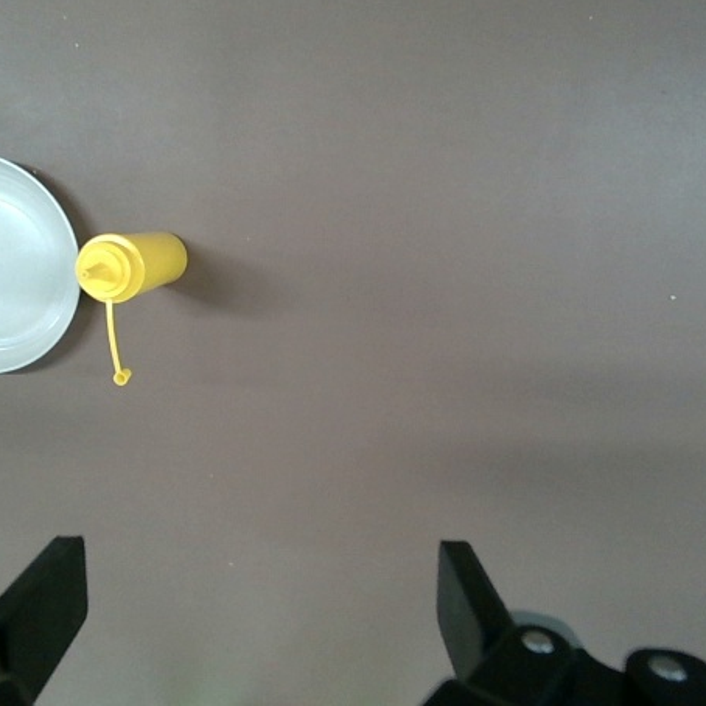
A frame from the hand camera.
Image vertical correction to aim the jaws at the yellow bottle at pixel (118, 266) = up
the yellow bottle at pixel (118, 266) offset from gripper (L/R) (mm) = 113 to the left
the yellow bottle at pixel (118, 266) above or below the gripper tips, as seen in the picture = above
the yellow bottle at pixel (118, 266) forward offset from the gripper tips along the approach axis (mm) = 251
